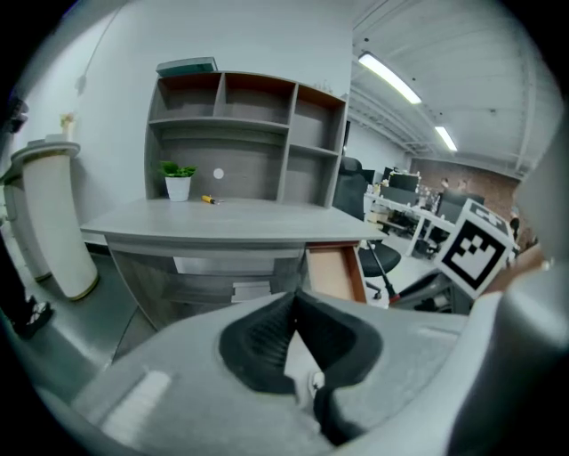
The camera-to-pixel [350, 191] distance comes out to 110.3 centimetres.
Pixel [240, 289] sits 62.4 centimetres from the camera.
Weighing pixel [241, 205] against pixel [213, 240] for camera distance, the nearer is pixel [213, 240].
